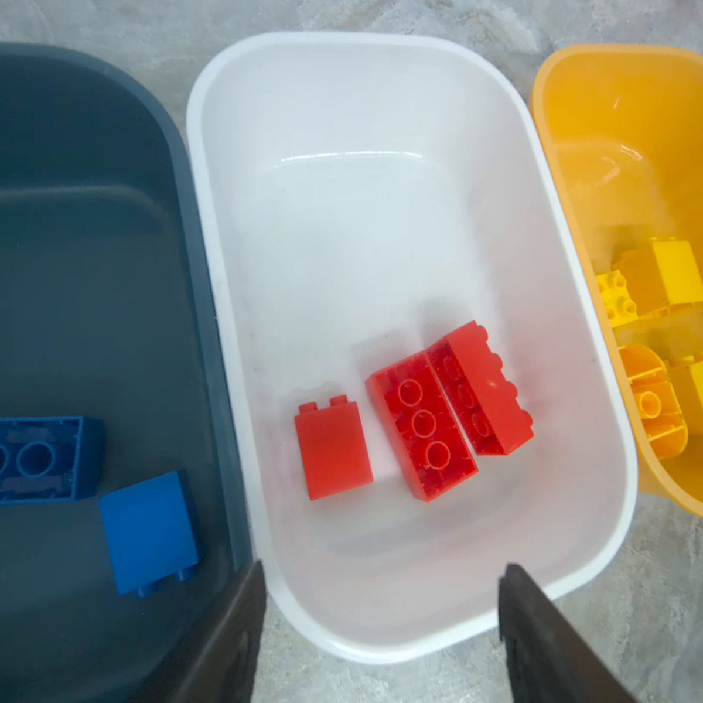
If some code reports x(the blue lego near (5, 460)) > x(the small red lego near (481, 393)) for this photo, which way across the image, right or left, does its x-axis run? left
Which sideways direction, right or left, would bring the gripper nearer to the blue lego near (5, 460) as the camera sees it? left
